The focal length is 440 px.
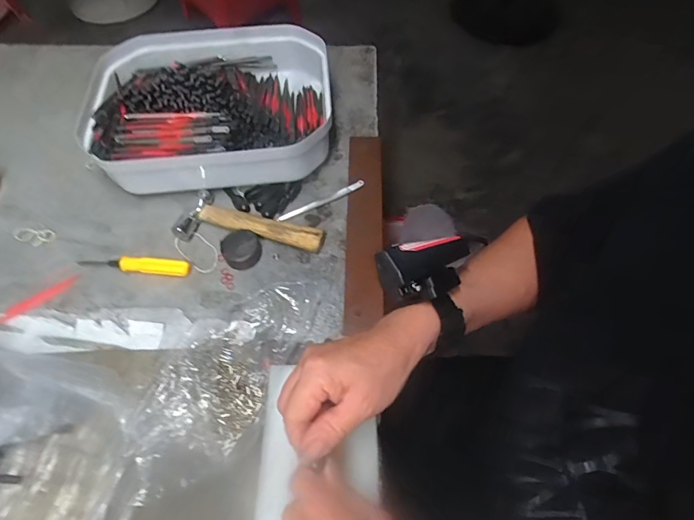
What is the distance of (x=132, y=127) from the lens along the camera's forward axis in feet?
1.597

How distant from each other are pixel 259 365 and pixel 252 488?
10.0cm

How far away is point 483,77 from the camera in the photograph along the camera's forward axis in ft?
5.131

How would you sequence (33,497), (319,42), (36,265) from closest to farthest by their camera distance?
(33,497)
(36,265)
(319,42)

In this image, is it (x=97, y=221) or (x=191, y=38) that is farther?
(x=191, y=38)

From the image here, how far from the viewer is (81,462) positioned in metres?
0.358

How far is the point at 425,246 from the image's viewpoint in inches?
13.08

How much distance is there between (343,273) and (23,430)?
302 mm

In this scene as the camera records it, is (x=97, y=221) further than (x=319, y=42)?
No

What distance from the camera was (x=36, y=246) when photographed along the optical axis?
47.3cm

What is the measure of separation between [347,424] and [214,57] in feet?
1.661

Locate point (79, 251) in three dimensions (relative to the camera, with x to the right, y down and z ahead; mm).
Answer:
(-288, -9, 469)

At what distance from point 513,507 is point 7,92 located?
30.69 inches

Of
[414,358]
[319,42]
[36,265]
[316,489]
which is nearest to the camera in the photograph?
[316,489]

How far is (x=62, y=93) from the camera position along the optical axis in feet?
1.991

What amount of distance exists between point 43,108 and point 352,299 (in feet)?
1.681

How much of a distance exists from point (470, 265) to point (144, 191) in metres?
0.359

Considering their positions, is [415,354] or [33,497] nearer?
[415,354]

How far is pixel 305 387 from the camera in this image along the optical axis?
0.292 meters

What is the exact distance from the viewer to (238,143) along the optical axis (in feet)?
1.726

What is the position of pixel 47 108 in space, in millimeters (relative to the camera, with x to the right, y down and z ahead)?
(-408, -207, 595)

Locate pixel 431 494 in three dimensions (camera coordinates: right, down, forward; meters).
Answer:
(0.059, 0.162, 0.300)

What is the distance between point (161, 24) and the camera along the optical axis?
81.84 inches
